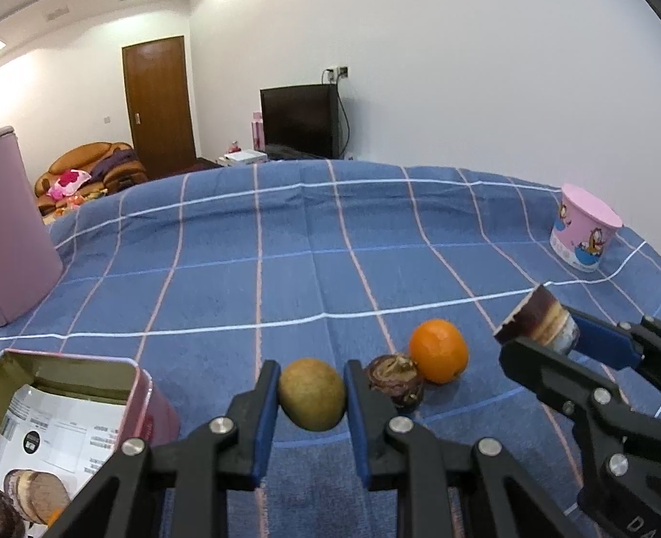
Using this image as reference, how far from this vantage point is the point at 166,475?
5.5cm

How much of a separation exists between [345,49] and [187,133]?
3.23 meters

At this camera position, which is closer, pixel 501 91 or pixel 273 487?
pixel 273 487

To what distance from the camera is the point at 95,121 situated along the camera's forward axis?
2561mm

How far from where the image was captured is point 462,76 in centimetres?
90.5

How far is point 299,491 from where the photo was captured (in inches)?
4.34

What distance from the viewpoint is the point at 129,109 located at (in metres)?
2.84

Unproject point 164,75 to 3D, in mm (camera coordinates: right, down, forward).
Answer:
(-2193, -2728, 2938)

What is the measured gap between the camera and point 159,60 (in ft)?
9.11

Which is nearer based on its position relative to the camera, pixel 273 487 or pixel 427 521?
pixel 427 521

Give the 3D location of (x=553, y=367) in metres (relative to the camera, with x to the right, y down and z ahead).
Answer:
(0.081, 0.032, 0.079)

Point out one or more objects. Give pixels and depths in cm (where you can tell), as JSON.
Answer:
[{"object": "table", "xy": [320, 234], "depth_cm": 30.9}, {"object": "pink tin", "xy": [141, 399], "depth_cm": 10.5}, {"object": "brown-green kiwi", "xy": [312, 394], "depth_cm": 9.7}, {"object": "pink cartoon cup", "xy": [583, 234]}, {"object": "dark knobbly taro", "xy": [394, 379], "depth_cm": 14.5}]

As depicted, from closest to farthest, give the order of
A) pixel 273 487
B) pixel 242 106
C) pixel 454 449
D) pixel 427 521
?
pixel 427 521
pixel 454 449
pixel 273 487
pixel 242 106

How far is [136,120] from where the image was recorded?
2984 mm

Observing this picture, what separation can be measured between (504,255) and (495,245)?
0.03 metres

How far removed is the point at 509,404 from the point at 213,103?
3765 mm

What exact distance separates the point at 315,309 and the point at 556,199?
0.42 m

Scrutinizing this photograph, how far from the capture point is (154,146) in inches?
131.22
